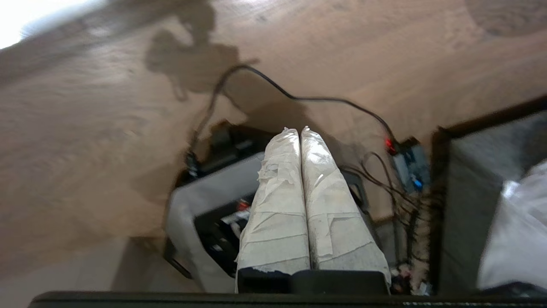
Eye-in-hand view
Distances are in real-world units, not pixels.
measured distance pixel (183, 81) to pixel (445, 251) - 1165 millimeters
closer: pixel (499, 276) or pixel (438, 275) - pixel (499, 276)
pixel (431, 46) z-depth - 798 millimeters
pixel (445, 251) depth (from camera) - 1107 millimeters
